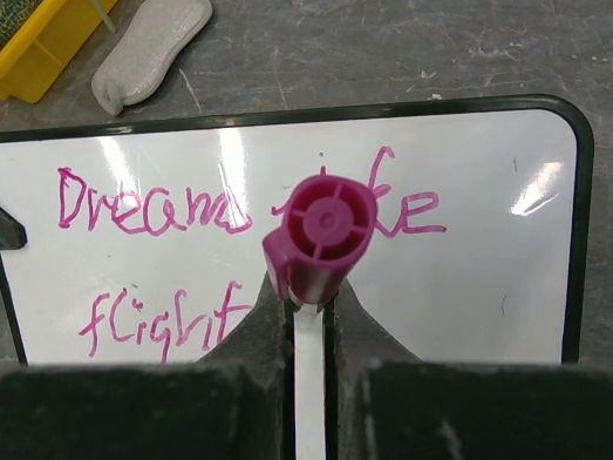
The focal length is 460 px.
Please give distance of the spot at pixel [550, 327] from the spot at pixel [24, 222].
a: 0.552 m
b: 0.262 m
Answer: b: 0.262 m
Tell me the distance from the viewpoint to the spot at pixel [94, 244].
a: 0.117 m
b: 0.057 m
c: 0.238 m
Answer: c: 0.238 m
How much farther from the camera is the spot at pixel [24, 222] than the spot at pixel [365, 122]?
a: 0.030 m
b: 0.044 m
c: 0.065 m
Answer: c: 0.065 m
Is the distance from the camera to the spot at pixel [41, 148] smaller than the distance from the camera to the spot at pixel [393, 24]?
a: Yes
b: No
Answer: a: Yes
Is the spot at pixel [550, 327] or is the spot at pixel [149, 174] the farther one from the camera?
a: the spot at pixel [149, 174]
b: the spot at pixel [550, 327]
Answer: a: the spot at pixel [149, 174]
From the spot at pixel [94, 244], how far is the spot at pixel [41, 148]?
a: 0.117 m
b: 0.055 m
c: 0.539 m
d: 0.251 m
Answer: b: 0.055 m
